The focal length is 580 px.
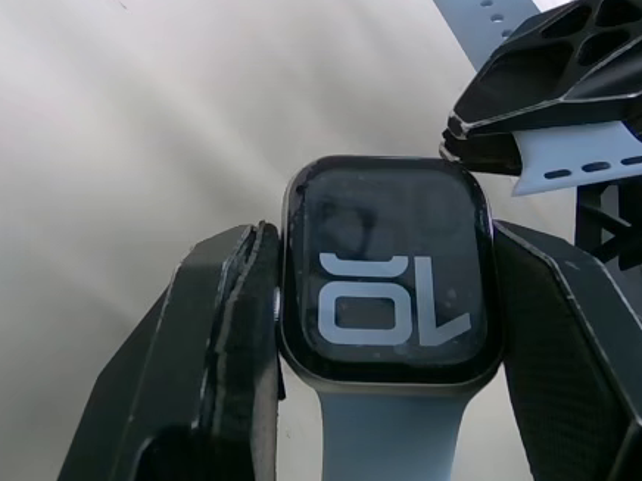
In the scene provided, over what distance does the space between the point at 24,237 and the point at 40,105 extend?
3.1 centimetres

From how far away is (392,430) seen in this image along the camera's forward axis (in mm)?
89

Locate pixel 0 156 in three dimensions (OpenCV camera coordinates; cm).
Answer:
(-6.5, -1.7, 11.8)

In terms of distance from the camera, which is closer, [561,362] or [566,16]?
[561,362]

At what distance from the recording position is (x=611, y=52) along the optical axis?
96mm

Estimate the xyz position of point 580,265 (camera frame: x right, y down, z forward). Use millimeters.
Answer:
(33, 3, 74)

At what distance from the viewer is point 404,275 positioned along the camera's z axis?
0.09 m

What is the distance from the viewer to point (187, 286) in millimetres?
73

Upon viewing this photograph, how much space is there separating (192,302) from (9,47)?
0.09 metres

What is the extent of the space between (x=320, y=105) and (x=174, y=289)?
132 mm

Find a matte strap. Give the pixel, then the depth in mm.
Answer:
[595, 165], 93 mm

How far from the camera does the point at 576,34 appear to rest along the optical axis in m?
0.10

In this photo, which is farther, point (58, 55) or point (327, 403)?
point (58, 55)

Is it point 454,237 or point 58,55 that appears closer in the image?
point 454,237

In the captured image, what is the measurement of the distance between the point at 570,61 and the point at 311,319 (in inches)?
2.46

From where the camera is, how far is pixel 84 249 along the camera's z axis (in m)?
0.12

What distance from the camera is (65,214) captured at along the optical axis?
0.404ft

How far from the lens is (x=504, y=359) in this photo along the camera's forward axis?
3.49 inches
